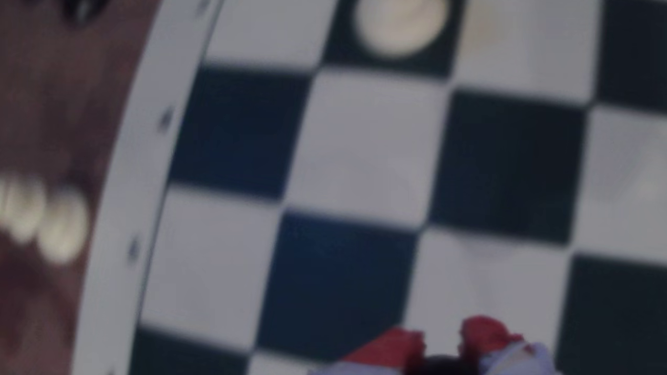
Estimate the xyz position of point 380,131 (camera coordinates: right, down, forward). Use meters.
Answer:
(0.012, -0.015, 0.169)

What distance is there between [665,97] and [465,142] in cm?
5.7

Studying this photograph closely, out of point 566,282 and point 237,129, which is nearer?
point 566,282

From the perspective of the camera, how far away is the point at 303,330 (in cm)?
16.0

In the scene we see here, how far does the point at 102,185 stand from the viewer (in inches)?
7.37

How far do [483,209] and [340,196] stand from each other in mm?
37

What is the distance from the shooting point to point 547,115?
16.0 cm

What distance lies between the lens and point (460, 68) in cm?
16.9

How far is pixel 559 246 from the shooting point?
0.494ft

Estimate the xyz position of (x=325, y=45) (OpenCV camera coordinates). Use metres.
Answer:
(-0.003, -0.040, 0.180)

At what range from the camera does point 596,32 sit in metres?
0.16

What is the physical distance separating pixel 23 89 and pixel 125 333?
0.10m

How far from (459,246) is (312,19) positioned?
78mm

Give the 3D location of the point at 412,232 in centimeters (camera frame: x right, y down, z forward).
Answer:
(1.9, 1.1, 16.0)

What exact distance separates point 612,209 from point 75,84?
0.17m

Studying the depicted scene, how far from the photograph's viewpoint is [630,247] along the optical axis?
0.15 meters

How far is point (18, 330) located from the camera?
0.596 ft

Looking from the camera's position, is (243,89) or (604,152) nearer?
(604,152)

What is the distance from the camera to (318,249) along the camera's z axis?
16.5cm

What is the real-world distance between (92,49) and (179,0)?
3.6cm
